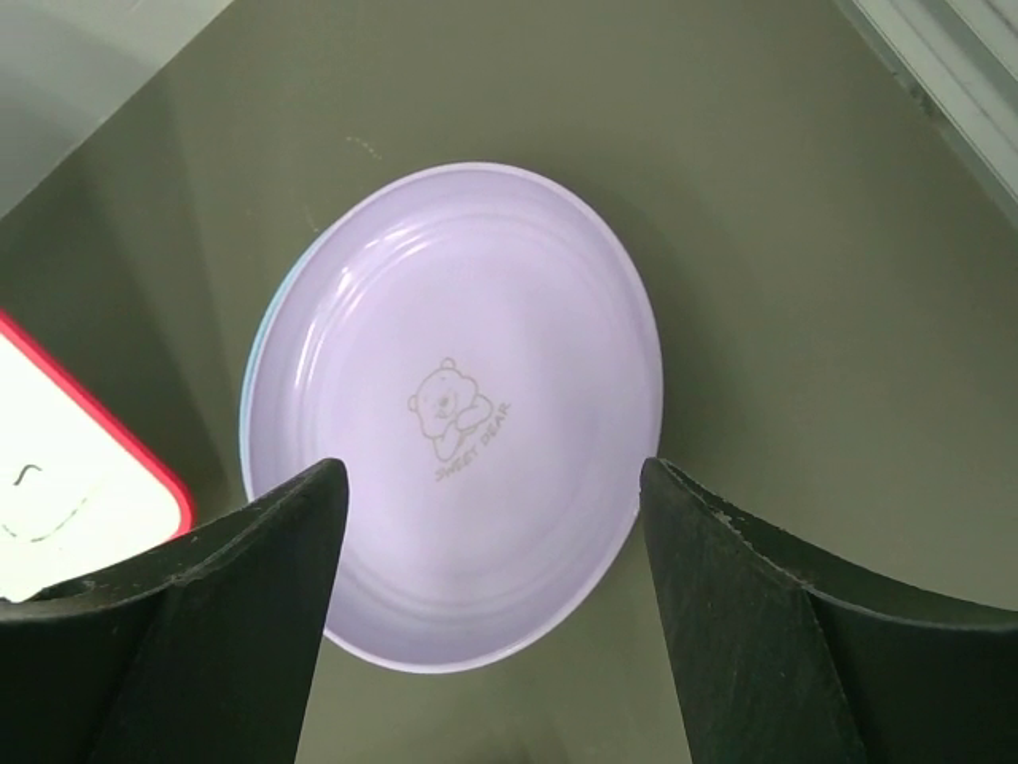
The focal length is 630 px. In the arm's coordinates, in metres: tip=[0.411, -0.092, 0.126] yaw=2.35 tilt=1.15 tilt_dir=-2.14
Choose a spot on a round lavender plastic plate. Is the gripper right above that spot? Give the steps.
Round lavender plastic plate: pixel (457, 346)
Spot straight below the gripper: (601, 491)
Gap right in the picture ≈ -0.063 m
Gap up in the picture ≈ 0.063 m
Picture right, in the arm's axes = (cos(yaw), sin(yaw)) = (cos(2.35), sin(2.35)) = (-0.703, 0.711)
Picture up, in the arm's axes = (-sin(yaw), cos(yaw)) = (-0.711, -0.703)
Move = gap right · picture right + gap up · picture up = -0.063 · (-0.703, 0.711) + 0.063 · (-0.711, -0.703) = (-0.001, -0.089) m
New position = tip + move = (0.411, -0.092) + (-0.001, -0.089) = (0.410, -0.181) m
Length of the move = √((-0.001)² + (-0.089)²) = 0.089 m
Lined up (within 0.02 m)? 0.089 ≥ 0.02, so no
